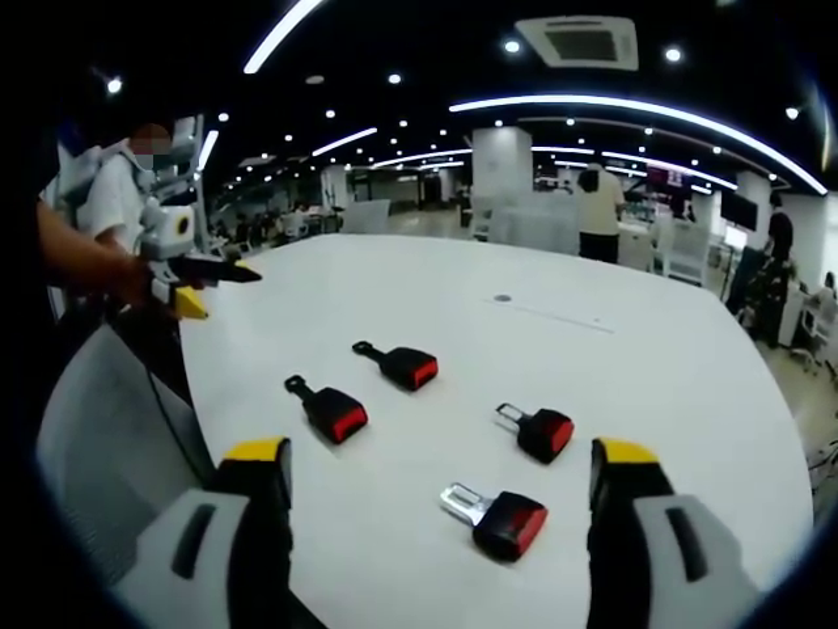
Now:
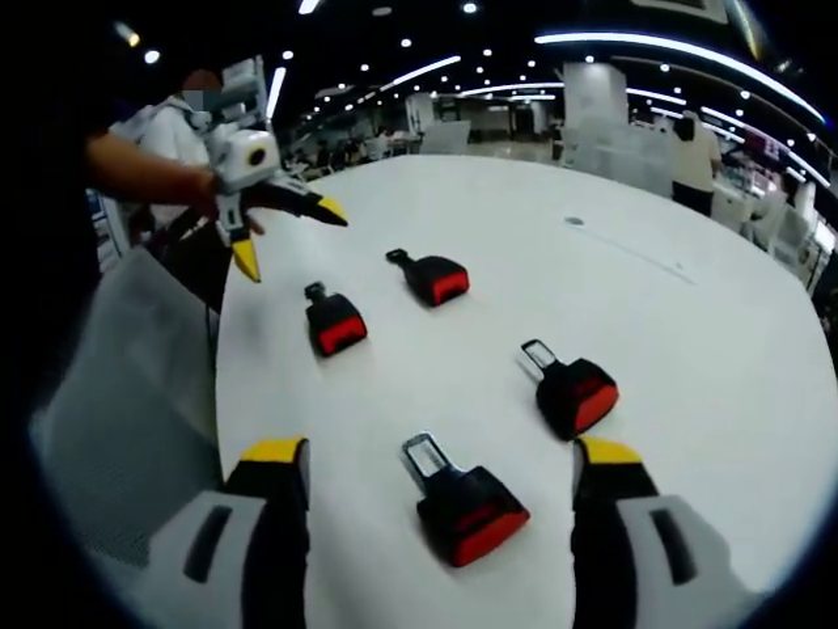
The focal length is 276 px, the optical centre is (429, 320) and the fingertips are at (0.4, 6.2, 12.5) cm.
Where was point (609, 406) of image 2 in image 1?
[569, 435]
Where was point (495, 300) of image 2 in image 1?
[462, 378]
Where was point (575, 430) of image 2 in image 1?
[553, 455]
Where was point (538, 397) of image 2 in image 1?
[520, 442]
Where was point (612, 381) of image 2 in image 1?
[567, 418]
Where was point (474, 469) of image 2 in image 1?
[501, 494]
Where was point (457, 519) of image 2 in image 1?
[503, 528]
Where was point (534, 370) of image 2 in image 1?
[511, 425]
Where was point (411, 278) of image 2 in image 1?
[387, 368]
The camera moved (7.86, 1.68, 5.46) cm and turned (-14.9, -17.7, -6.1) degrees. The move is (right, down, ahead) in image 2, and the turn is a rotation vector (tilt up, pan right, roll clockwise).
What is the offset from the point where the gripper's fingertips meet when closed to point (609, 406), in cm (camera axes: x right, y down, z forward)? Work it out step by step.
In image 1: (569, 435)
Lens distortion: too large to triangulate
Depth by eye ~ 15.3 cm
Right of the camera ~ 12.3 cm
Down from the camera ~ 5.9 cm
From the fingertips = (right, down, depth) - fingertips = (12.3, 5.9, 15.3) - (0.4, 6.2, 12.5) = (11.9, -0.3, 2.8) cm
If I closed now, would that point be between the fingertips? no
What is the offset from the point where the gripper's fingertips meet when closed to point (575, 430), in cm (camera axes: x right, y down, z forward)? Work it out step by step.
In image 1: (553, 455)
Lens distortion: significant, but it mostly cancels in the depth
Without the rotation = (553, 455) rotated by (14.9, 17.7, 6.1) degrees = (641, 409)
Parallax in x = 641 - 575 = 66 px
Pixels from centre = 641 - 429 = 212 px
Depth = (focal length * move right - pixels from centre * move ahead) / parallax = (276 * 7.86 - 212 * 5.46) / 66 = (2169.36 - 1157.52) / 66 = 1011.84 / 66 = 15.3 cm
Right of the camera ~ 9.6 cm
Down from the camera ~ 7.2 cm
From the fingertips = (right, down, depth) - fingertips = (9.6, 7.2, 15.3) - (0.4, 6.2, 12.5) = (9.2, 1.0, 2.8) cm
If I closed now, would that point be between the fingertips? no
